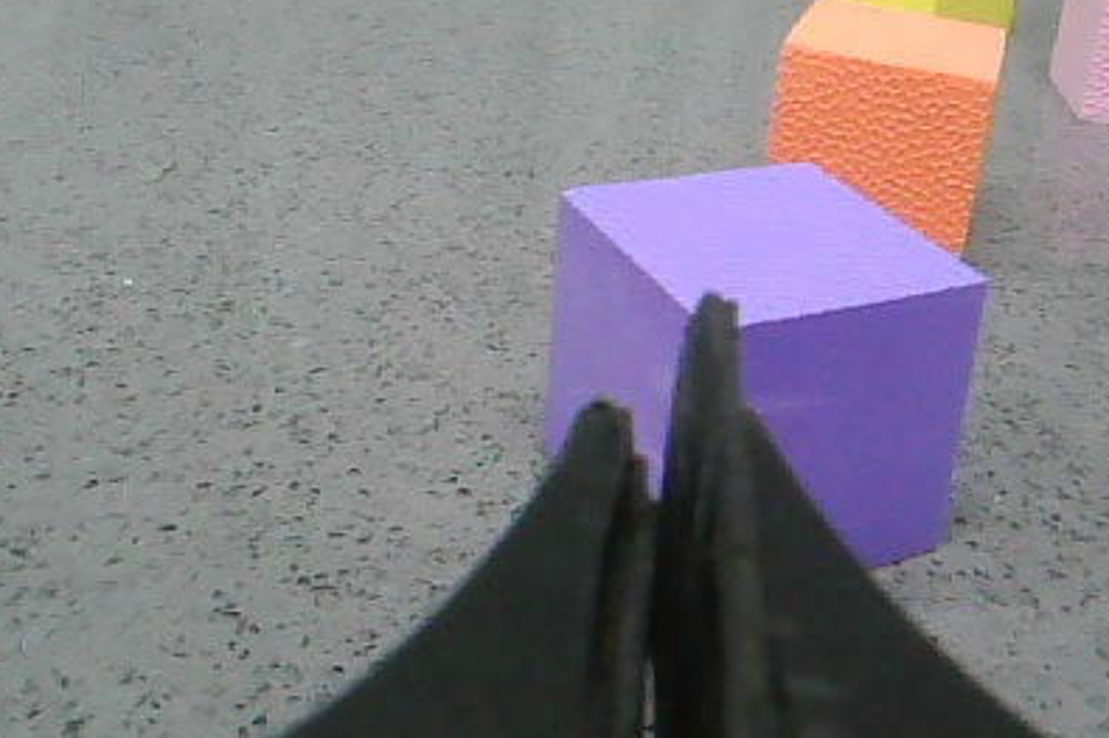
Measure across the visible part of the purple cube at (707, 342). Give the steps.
Actual size ≈ 8.1 cm
Endpoints: (554, 318), (970, 385)
Apparent size = √((970 − 554)² + (385 − 318)²) = 421 px
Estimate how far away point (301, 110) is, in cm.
46.3
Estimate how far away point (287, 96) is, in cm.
47.6
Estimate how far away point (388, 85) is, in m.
0.496
